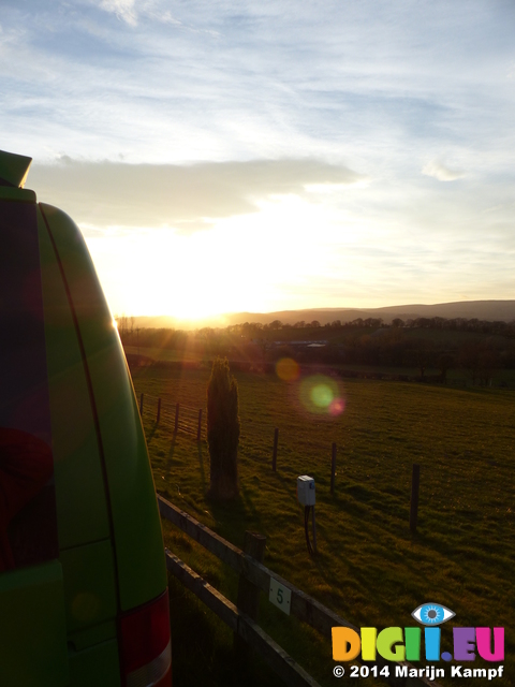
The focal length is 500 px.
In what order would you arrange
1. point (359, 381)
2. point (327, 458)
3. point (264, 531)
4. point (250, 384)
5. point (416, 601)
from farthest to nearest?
point (359, 381) → point (250, 384) → point (327, 458) → point (264, 531) → point (416, 601)

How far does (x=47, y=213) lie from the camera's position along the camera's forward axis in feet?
5.98

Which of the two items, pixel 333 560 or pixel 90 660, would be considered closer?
pixel 90 660

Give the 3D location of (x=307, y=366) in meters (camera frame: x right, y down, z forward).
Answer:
(5.82, 2.69, 58.66)

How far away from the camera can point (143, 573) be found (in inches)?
68.6

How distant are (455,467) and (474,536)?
638 cm

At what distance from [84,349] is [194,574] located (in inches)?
128

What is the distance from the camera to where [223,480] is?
34.4ft

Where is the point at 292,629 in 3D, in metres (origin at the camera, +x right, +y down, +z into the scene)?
(0.34, 2.81, 4.95)

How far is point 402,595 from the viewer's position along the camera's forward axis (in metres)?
6.79

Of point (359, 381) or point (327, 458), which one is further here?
point (359, 381)

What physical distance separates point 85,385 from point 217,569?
5208 mm

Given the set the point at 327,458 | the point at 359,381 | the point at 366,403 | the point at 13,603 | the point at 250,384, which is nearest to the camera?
the point at 13,603

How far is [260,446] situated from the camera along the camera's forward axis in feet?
55.7

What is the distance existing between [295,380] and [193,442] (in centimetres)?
3048

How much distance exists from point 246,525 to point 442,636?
4010mm

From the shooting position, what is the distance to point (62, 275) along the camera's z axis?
5.75 ft

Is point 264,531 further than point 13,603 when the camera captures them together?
Yes

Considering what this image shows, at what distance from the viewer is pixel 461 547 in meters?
8.93

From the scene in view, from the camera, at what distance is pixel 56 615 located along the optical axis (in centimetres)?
146

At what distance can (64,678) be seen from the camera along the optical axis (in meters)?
1.50

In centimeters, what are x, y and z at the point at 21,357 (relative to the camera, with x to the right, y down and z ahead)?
(-71, 4, 153)

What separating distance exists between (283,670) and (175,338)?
237ft
